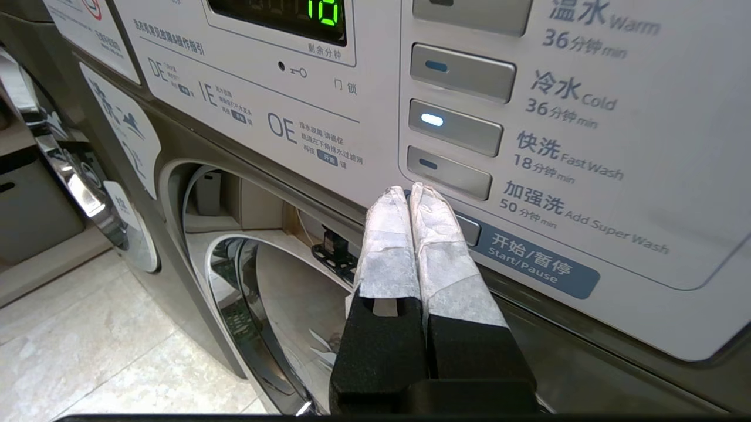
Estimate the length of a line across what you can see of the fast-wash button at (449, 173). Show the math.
Real span ≈ 2.8 cm
Opposite edges: (407, 158), (489, 188)
Span in the image = √((489 - 407)² + (188 - 158)²) = 87 px
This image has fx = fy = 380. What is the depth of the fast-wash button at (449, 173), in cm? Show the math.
Distance = focal length · real span / span in the image = 380 · 2.8 / 87 = 12.2 cm
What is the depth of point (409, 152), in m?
0.122
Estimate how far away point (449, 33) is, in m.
0.094
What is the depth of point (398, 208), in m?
0.113
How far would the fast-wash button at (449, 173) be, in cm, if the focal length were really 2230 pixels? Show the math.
Distance = focal length · real span / span in the image = 2230 · 2.8 / 87 = 71.8 cm
